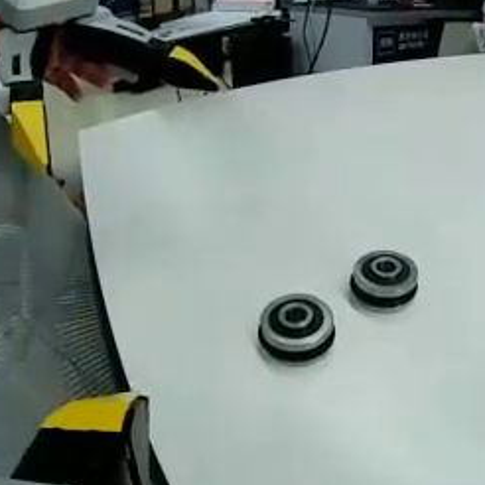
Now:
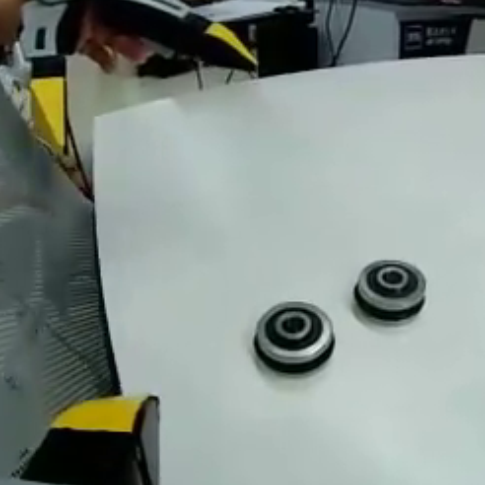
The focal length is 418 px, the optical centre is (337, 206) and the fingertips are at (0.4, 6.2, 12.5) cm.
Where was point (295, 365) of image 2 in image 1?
[298, 353]
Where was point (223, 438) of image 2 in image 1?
[234, 425]
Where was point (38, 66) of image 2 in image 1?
[16, 90]
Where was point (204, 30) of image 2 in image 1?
[167, 54]
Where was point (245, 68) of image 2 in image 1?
[208, 88]
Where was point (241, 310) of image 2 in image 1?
[242, 304]
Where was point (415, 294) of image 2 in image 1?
[408, 282]
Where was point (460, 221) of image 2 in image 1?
[445, 215]
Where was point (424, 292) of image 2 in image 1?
[417, 280]
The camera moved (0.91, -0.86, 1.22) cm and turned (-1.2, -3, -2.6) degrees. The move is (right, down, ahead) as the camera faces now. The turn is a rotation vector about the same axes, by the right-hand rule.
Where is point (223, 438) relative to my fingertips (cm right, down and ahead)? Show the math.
Match in image 1: (234, 425)
Lens distortion: too large to triangulate
Depth by eye ≈ 17.8 cm
Right of the camera ≈ -5.6 cm
Down from the camera ≈ 11.5 cm
From the fingertips = (right, down, depth) − fingertips = (-5.6, 11.5, 17.8) − (0.4, 6.2, 12.5) = (-6.0, 5.3, 5.3) cm
Between the fingers? no
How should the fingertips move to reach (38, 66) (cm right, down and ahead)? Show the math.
Match in image 1: (16, 90)
Lens distortion: too large to triangulate
Depth by eye ≈ 19.4 cm
Right of the camera ≈ -18.0 cm
Down from the camera ≈ -8.5 cm
From the fingertips = (right, down, depth) − fingertips = (-18.0, -8.5, 19.4) − (0.4, 6.2, 12.5) = (-18.4, -14.7, 6.9) cm
Between the fingers? no
